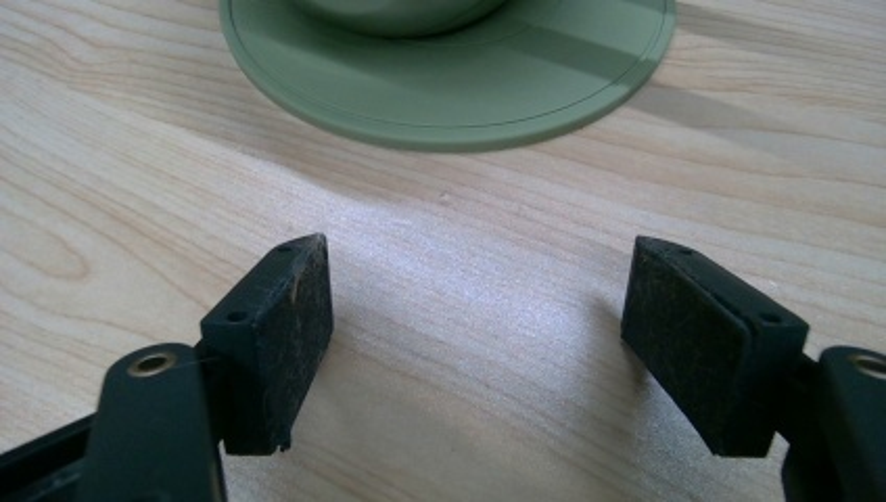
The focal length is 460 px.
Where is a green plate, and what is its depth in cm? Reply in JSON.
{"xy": [494, 86], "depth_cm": 13.7}
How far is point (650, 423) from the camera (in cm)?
9.7
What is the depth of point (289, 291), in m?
0.074
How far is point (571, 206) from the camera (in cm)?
12.3
